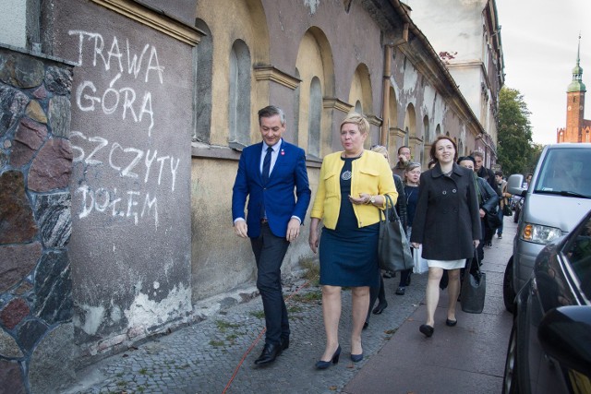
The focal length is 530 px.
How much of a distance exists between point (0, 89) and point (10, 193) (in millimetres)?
572

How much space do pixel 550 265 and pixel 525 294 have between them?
0.29 meters

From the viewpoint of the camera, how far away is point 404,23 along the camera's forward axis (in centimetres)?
1191

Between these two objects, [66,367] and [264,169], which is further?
[264,169]

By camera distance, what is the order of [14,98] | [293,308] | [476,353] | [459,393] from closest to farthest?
[14,98] → [459,393] → [476,353] → [293,308]

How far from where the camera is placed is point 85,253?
3803 mm

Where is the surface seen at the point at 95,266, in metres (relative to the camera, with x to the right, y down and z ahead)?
(-1.47, 0.51, 3.89)

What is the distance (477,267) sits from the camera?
508 cm

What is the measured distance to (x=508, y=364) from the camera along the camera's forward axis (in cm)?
302

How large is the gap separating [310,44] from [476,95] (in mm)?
28158

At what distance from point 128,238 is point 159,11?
1.87 meters

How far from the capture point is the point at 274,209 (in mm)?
4027

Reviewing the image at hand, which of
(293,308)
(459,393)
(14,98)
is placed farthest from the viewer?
(293,308)

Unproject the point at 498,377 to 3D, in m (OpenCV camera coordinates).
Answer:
(1.52, 1.36, 3.97)

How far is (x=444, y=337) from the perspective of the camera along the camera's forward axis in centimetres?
494

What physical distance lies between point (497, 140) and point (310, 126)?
52716 mm

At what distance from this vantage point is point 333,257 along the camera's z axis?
3951mm

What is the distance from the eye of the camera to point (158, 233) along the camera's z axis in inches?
178

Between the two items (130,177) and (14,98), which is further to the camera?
(130,177)

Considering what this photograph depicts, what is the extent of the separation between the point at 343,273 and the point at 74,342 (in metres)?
1.96

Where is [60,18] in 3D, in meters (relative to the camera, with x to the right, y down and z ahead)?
(-1.57, -1.19, 3.52)

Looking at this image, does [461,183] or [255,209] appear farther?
[461,183]

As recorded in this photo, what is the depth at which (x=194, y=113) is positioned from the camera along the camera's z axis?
571cm
